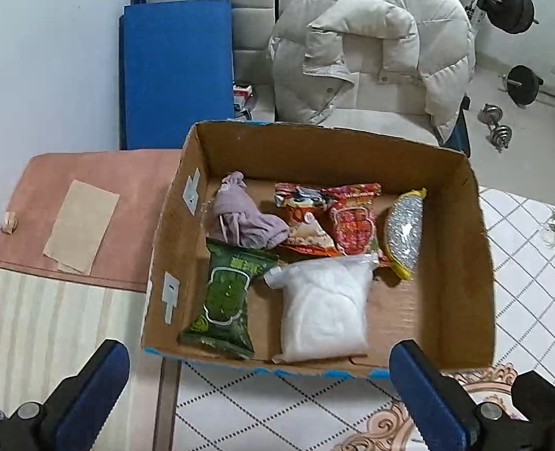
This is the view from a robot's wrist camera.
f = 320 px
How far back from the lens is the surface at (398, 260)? 36.4 cm.
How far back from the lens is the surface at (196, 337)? 32.8 cm.
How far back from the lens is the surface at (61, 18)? 44.6 cm.
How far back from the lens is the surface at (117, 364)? 9.4 cm.
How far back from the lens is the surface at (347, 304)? 31.8 cm.
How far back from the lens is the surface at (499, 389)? 33.2 cm.
